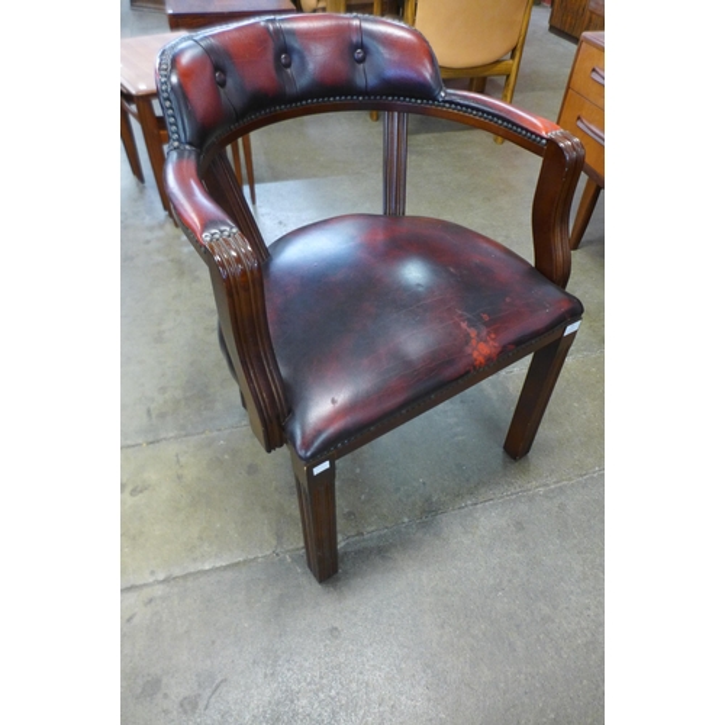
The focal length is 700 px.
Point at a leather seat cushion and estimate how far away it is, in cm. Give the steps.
Position in the image: (392, 316)
Opposite edges: (276, 351), (543, 276)
Size in the image = sqrt((543 - 276)^2 + (351 - 276)^2) = 277 px
True size: about 45.7 cm
Distance = focal length * true size / size in the image = 700 * 45.7 / 277 = 115.5 cm
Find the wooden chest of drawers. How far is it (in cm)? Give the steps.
Position in the image: (587, 119)
Opposite edges: (576, 247), (587, 32)
Size in the image = sqrt((587 - 576)^2 + (247 - 32)^2) = 215 px
True size: about 55.9 cm
Distance = focal length * true size / size in the image = 700 * 55.9 / 215 = 182.0 cm
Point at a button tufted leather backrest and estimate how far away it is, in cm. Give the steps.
Position in the image: (287, 70)
Opposite edges: (160, 87), (429, 50)
Size in the image = sqrt((429 - 160)^2 + (87 - 50)^2) = 272 px
True size: about 47.3 cm
Distance = focal length * true size / size in the image = 700 * 47.3 / 272 = 121.7 cm
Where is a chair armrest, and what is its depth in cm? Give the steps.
Position in the image: (231, 293)
Opposite edges: (181, 151), (283, 444)
Size in the image = sqrt((283 - 181)^2 + (444 - 151)^2) = 310 px
True size: about 42.4 cm
Distance = focal length * true size / size in the image = 700 * 42.4 / 310 = 95.7 cm
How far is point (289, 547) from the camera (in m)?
1.37
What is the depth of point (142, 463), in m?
1.50
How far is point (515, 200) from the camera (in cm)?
237.3
